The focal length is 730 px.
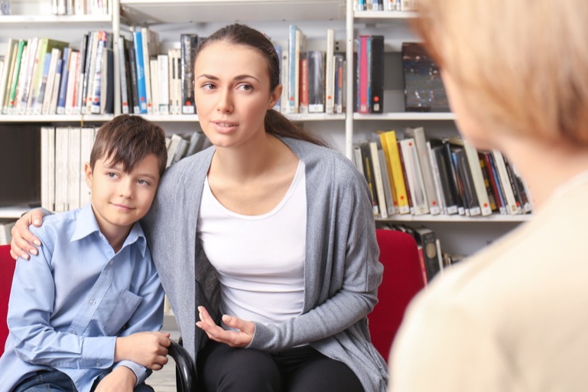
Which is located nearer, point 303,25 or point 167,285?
point 167,285

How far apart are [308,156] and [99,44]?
66.5 inches

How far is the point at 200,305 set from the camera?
167cm

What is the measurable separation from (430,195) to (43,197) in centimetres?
168

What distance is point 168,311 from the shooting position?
3.33 meters

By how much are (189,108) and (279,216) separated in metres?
1.58

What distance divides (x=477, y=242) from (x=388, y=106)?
787 millimetres

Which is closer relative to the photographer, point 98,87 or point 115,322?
point 115,322

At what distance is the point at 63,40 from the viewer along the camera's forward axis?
3.48 m

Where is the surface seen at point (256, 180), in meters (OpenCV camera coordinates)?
(-0.09, -0.04, 1.69)

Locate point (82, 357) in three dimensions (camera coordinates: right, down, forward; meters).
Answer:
(-0.45, 0.34, 1.54)

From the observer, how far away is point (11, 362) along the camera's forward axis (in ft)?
5.08

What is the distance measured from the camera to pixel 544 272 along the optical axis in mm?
406

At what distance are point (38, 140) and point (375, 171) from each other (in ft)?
4.85

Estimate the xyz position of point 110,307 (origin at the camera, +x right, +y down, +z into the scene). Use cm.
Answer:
(-41, 25, 164)

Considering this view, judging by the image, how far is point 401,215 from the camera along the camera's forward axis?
311 cm

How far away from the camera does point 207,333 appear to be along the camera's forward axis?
1.54m

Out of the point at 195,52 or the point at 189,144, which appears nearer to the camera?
the point at 195,52

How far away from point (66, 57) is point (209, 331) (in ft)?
6.58

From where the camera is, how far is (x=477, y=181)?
10.1 feet

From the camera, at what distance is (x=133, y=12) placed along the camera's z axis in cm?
323
